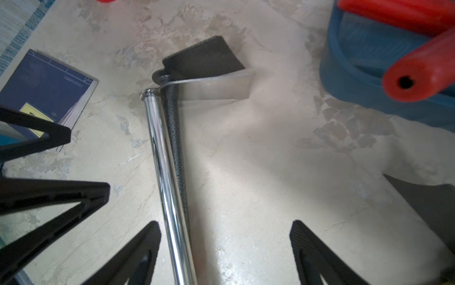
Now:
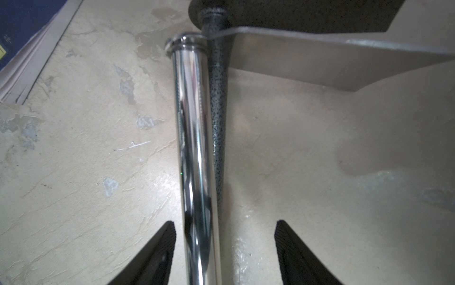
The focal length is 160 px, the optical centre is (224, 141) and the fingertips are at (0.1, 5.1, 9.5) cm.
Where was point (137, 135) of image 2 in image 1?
[132, 152]
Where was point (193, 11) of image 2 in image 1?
[155, 78]
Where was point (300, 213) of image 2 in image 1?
[233, 173]
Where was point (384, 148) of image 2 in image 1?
[270, 123]
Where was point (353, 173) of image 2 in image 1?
[258, 141]
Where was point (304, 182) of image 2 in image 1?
[232, 154]
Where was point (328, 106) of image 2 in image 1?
[236, 109]
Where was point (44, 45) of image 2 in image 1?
[75, 113]
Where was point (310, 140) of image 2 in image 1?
[230, 129]
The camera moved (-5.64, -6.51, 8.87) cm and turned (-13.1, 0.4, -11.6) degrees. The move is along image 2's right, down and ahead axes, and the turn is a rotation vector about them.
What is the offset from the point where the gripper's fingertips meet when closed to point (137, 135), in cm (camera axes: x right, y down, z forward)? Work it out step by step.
Same point in image 1: (132, 152)
Lens distortion: small
With the camera's turn undone = (132, 152) rotated by (13.1, -0.4, 11.6) degrees = (132, 96)
Shift in y = 96 - 135 = -39 px
Pixels from centre = 96 - 141 = -45 px
Depth = (focal length · move down - pixels from centre · move ahead) / shift = (160 · (-6.51) - (-45) · 8.87) / (-39) = (-1041.6 - (-399.15)) / (-39) = -642.45 / (-39) = 16.5 cm
Right of the camera = (x - centre x) · depth / focal length = (137 - 224) · 16.5 / 160 = -9.0 cm
Down from the camera = (y - centre y) · depth / focal length = (135 - 141) · 16.5 / 160 = -0.6 cm
From the fingertips = (right, down, depth) - fingertips = (-9.0, -0.6, 16.5) - (0.1, 5.1, 9.5) = (-9.1, -5.7, 7.0) cm
Is that point where the fingertips would close? no
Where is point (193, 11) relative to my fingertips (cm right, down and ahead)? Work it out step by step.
Same point in image 1: (155, 78)
Lens distortion: small
With the camera's turn undone = (155, 78) rotated by (13.1, -0.4, 11.6) degrees = (164, 15)
Shift in x = 164 - 193 = -29 px
Pixels from centre = 164 - 224 = -60 px
Depth = (focal length · move right - pixels from centre · move ahead) / shift = (160 · (-5.64) - (-60) · 8.87) / (-29) = (-902.4 - (-532.2)) / (-29) = -370.2 / (-29) = 12.8 cm
Right of the camera ≈ -2.5 cm
Down from the camera ≈ -9.6 cm
From the fingertips = (right, down, depth) - fingertips = (-2.5, -9.6, 12.8) - (0.1, 5.1, 9.5) = (-2.6, -14.7, 3.3) cm
Is that point where the fingertips would close? no
